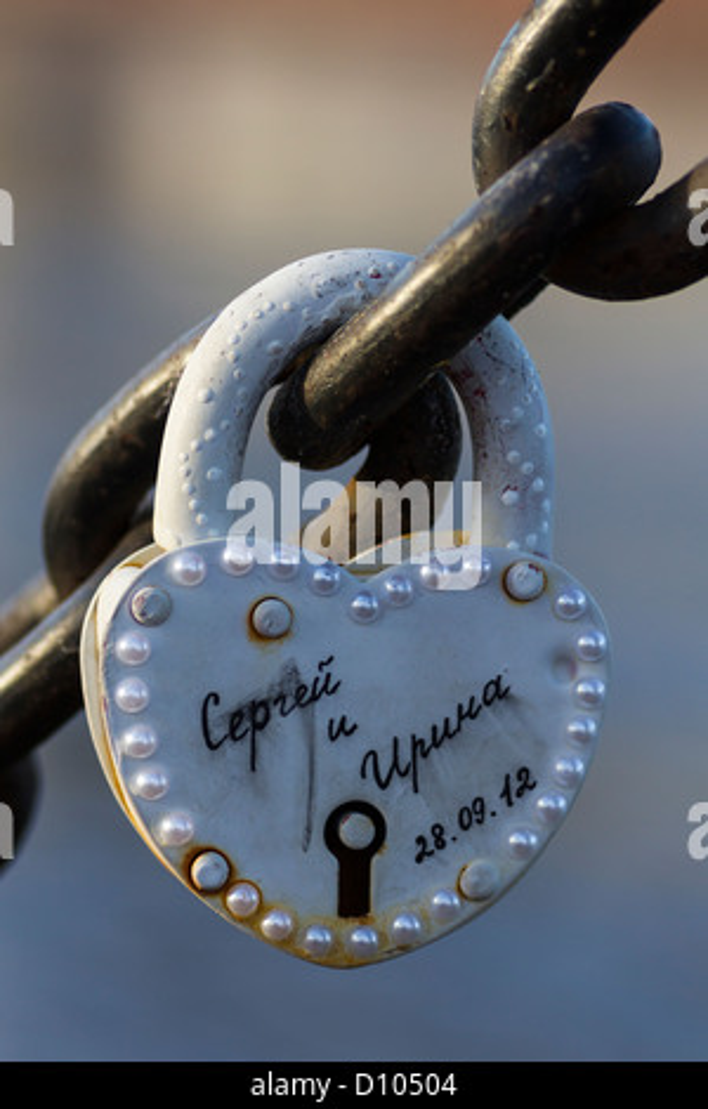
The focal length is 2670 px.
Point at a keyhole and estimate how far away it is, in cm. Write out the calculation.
Position in the image: (355, 852)
Endpoints: (352, 914), (355, 801)
Size in pixels = √((355 - 352)² + (914 - 801)²) = 113 px
True size ≈ 1.8 cm
Depth = focal length × true size / size in pixels = 2670 × 1.8 / 113 = 42.5 cm
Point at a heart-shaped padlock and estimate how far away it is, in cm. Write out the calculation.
Position in the image: (345, 668)
Endpoints: (324, 258), (359, 959)
Size in pixels = √((359 - 324)² + (959 - 258)²) = 702 px
True size ≈ 11.2 cm
Depth = focal length × true size / size in pixels = 2670 × 11.2 / 702 = 42.6 cm
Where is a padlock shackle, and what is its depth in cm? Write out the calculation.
Position in the image: (305, 326)
Endpoints: (178, 388), (546, 421)
Size in pixels = √((546 - 178)² + (421 - 388)²) = 369 px
True size ≈ 6.0 cm
Depth = focal length × true size / size in pixels = 2670 × 6.0 / 369 = 43.4 cm
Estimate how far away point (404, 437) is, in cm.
42.9
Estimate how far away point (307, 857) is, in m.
0.426
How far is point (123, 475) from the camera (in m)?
0.452
